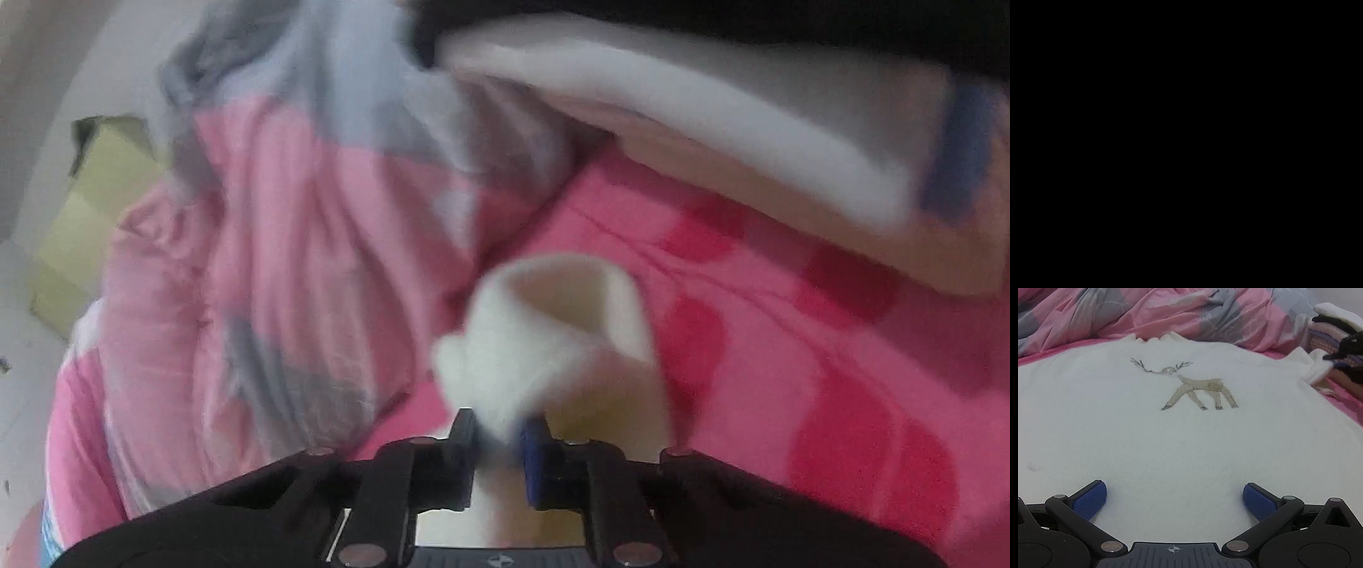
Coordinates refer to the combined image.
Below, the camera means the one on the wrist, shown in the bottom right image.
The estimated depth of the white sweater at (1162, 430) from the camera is 0.193 m.
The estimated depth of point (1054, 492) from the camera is 0.120 m.
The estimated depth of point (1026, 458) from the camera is 0.136 m.
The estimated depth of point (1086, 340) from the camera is 0.440 m.
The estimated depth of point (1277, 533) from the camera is 0.068 m.
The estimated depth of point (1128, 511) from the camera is 0.121 m.
